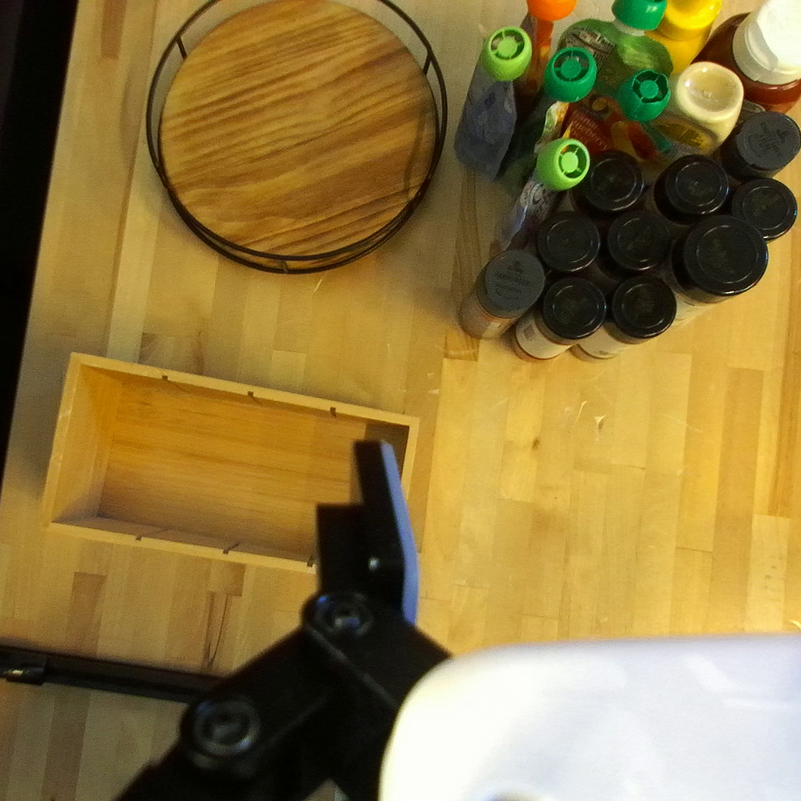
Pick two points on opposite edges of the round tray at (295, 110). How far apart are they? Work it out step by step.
Actual size ≈ 24.6 cm
Edges: (147, 136), (443, 136)
Size in the image = 443 - 147 = 296 px
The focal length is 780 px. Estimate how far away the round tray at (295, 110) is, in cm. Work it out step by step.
Depth = focal length × actual size / size in the image = 780 × 24.6 / 296 = 64.8 cm
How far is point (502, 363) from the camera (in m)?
0.64
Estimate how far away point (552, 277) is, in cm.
54.4
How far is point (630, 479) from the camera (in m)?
0.62
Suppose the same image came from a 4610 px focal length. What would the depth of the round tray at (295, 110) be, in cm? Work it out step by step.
Depth = focal length × actual size / size in the image = 4610 × 24.6 / 296 = 383.1 cm
